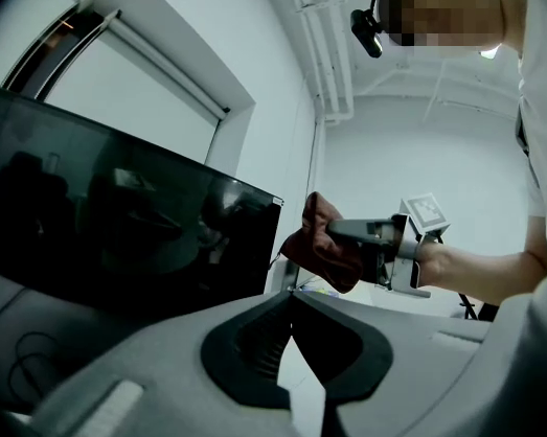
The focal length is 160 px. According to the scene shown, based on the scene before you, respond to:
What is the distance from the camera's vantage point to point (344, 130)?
1907 mm

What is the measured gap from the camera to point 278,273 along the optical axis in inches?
44.48

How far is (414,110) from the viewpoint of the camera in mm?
1487

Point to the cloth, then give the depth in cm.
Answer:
[323, 253], 22.9 cm

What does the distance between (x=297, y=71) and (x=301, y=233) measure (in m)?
1.702

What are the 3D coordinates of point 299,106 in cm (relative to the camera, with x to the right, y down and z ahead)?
(22.7, -105.9, 127.4)

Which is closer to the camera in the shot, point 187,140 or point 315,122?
point 187,140

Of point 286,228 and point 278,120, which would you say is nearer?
point 278,120

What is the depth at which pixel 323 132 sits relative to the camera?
1764 mm

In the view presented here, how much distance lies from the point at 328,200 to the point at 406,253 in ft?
5.846

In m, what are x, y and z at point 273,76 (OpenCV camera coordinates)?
(-0.021, -0.916, 0.811)

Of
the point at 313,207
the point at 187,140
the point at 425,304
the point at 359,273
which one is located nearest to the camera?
the point at 359,273

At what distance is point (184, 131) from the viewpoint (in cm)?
61.5

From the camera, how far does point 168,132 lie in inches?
21.76

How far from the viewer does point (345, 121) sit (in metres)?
1.921

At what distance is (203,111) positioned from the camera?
676mm

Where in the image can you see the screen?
(93,231)

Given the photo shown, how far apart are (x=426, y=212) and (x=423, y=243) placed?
0.047 metres

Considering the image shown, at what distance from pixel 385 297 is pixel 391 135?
2056mm
